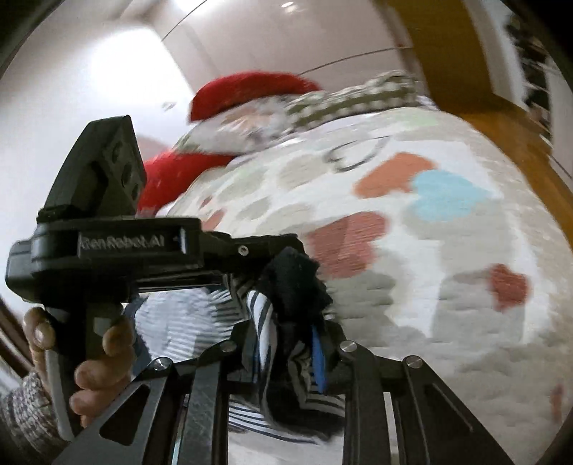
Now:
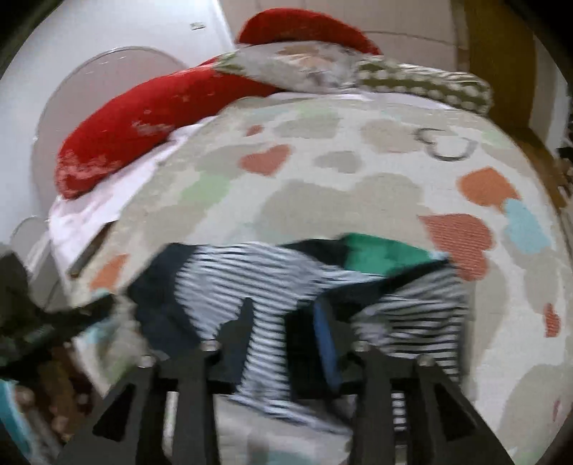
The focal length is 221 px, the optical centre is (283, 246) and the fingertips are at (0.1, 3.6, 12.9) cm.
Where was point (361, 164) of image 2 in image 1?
[270, 206]
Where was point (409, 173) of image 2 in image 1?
[308, 197]
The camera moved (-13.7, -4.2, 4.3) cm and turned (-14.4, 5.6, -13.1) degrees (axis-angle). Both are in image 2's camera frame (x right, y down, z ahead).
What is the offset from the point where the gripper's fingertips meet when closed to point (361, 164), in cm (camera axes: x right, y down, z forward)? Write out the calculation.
Same point in image 1: (270, 206)
Lens distortion: too large to triangulate
Depth ≈ 27.7 cm
Right of the camera ≈ 10.9 cm
Down from the camera ≈ -11.3 cm
Offset = (right, down, depth) - fingertips = (10.9, -11.3, 27.7) - (0.1, 3.6, 12.9) = (10.8, -14.9, 14.8) cm
Would closing now pinch that exact spot? no
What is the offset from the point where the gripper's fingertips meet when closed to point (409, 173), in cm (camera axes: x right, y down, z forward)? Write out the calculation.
Same point in image 1: (308, 197)
Lens distortion: too large to triangulate
Depth ≈ 24.7 cm
Right of the camera ≈ 16.7 cm
Down from the camera ≈ -9.7 cm
Offset = (right, down, depth) - fingertips = (16.7, -9.7, 24.7) - (0.1, 3.6, 12.9) = (16.6, -13.3, 11.8) cm
Would closing now pinch that exact spot? no
